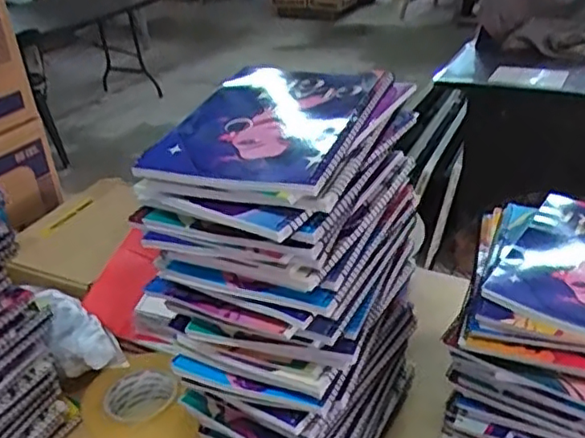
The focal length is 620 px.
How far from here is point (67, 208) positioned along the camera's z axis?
1.147 metres

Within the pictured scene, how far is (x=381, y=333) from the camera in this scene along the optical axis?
24.46 inches

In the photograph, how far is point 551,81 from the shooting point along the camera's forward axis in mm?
2361

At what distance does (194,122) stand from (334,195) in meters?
0.156

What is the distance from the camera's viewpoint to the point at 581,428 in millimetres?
570

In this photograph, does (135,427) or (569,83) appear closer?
(135,427)

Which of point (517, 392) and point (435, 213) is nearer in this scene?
point (517, 392)

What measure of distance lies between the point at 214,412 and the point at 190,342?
0.339 ft

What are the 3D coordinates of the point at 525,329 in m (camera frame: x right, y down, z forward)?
(0.200, 0.095, 0.538)

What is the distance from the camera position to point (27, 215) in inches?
50.75

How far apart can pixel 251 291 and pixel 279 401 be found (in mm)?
114

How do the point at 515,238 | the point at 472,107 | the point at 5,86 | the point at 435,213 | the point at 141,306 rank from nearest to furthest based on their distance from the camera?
the point at 515,238, the point at 141,306, the point at 5,86, the point at 472,107, the point at 435,213

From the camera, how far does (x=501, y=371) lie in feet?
1.845

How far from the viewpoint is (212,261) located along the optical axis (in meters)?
0.482

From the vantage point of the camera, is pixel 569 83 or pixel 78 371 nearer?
pixel 78 371

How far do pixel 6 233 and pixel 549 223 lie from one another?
1.822ft

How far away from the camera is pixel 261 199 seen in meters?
0.427

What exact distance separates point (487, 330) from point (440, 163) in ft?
7.687

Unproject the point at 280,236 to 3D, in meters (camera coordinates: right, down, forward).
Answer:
(-0.008, 0.011, 0.413)

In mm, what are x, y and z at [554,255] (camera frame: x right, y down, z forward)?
(254, 36, 608)

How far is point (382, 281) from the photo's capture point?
560 millimetres

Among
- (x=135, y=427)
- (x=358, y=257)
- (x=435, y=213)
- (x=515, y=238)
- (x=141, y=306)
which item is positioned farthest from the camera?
(x=435, y=213)

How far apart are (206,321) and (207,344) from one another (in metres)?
0.021
